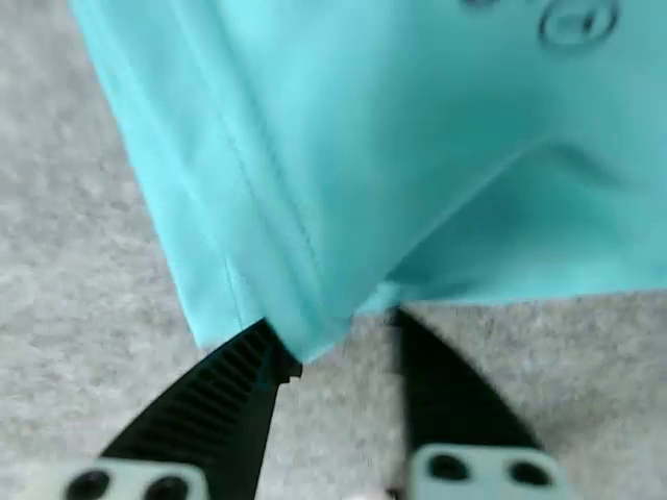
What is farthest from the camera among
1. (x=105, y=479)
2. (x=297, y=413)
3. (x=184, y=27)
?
(x=297, y=413)

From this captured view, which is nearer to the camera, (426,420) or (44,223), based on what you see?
(426,420)

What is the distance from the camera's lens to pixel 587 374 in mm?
179

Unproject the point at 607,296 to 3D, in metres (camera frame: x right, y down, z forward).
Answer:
(0.093, 0.017, 0.155)

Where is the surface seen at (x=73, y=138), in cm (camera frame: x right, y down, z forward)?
(-5.5, -2.3, 10.5)

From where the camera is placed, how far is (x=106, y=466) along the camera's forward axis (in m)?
0.075

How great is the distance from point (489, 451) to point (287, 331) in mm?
57

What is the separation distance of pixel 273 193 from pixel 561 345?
0.120 meters

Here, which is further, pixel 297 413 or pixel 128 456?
pixel 297 413

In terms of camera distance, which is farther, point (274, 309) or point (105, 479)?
point (274, 309)

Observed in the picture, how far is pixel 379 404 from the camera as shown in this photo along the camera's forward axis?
17.7 centimetres

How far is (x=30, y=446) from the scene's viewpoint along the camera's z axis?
16.8 centimetres

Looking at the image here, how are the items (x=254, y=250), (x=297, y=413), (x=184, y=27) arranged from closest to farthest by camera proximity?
(x=184, y=27), (x=254, y=250), (x=297, y=413)

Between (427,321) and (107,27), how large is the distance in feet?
0.385

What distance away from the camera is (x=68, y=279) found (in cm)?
12.8

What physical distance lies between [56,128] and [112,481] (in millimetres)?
73

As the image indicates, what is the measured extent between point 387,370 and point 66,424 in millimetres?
111

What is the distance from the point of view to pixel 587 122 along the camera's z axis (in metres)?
0.106

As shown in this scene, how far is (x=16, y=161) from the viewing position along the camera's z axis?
10.7 centimetres

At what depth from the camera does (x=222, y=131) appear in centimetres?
10.5

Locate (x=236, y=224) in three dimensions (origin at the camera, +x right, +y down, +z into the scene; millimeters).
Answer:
(-21, -5, 114)

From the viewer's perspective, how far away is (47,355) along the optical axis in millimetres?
142

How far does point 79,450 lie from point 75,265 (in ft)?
0.280
